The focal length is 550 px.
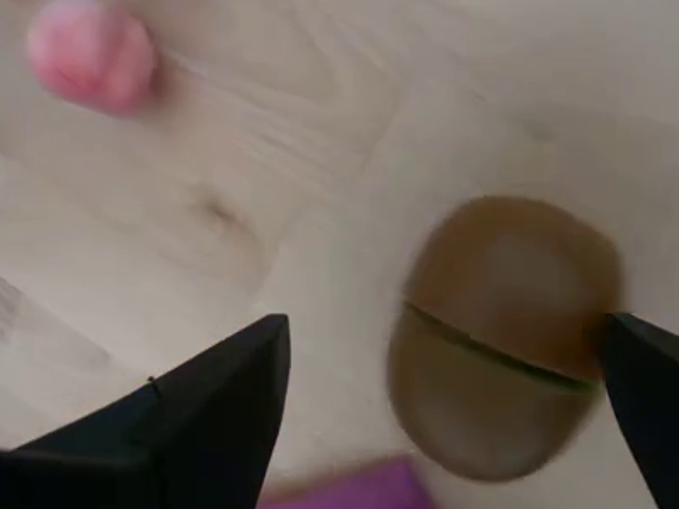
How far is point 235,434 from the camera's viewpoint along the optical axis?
0.080m

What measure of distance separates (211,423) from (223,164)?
103mm

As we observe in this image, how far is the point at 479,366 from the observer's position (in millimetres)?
112

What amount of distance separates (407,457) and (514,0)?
134 millimetres

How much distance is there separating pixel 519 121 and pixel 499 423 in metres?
0.071

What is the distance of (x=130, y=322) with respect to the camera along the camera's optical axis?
0.637 ft

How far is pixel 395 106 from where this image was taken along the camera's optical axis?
0.457 ft

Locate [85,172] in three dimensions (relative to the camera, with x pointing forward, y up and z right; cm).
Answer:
(17.9, 2.6, -7.9)

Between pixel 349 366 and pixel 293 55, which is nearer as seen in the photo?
pixel 293 55

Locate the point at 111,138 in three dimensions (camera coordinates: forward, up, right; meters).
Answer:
(0.172, 0.035, -0.069)

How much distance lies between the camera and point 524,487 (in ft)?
0.540

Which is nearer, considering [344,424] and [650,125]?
[650,125]

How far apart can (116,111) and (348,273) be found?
0.255ft

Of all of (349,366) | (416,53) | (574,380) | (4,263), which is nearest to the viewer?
(574,380)

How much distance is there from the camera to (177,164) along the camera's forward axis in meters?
0.167

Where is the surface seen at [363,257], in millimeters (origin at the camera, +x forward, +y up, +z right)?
(157, -1, 7)

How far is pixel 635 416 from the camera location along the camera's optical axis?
3.45 inches

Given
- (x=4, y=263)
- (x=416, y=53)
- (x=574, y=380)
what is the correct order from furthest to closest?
(x=4, y=263), (x=416, y=53), (x=574, y=380)

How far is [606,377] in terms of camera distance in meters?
0.098

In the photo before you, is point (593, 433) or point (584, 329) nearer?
point (584, 329)

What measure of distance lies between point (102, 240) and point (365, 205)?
9.1cm

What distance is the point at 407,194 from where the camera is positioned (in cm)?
14.6

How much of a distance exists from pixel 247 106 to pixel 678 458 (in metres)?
0.128
